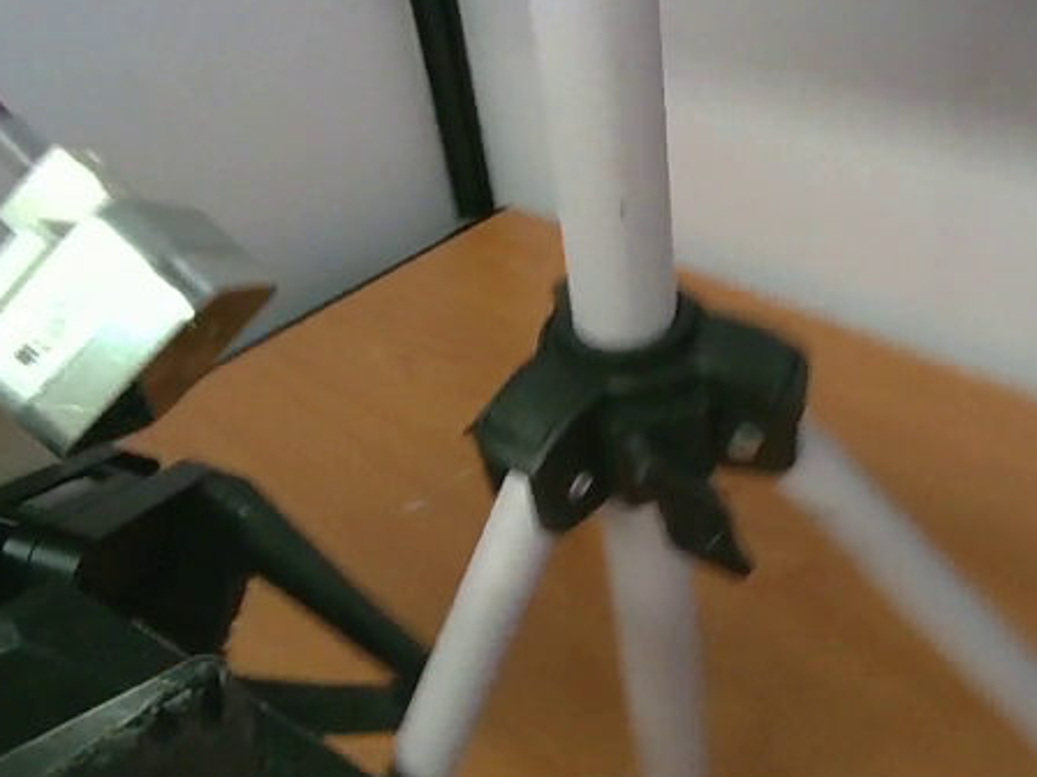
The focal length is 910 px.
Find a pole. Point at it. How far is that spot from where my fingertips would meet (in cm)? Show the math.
Where the fingertips would meet: pixel (652, 706), depth ~ 9.6 cm
Pole: pixel (593, 79), depth ~ 13.5 cm
Forward = object depth - fingertip depth = 13.5 - 9.6 = 3.9 cm
Right of the fingertips ~ -0.8 cm
Down from the fingertips ~ -8.0 cm
Straight-line distance = sqrt(forward**2 + right**2 + down**2) = sqrt(3.9**2 + (-0.8)**2 + (-8.0)**2) = 8.9 cm
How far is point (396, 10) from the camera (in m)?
0.725
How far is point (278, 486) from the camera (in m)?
0.533
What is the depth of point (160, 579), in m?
0.214
